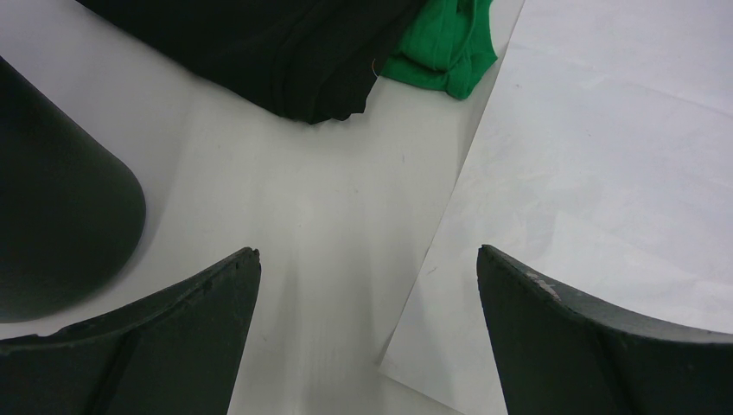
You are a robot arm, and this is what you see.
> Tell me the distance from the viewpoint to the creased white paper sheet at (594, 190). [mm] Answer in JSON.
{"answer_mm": 225}
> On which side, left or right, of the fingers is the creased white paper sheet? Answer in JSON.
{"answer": "right"}
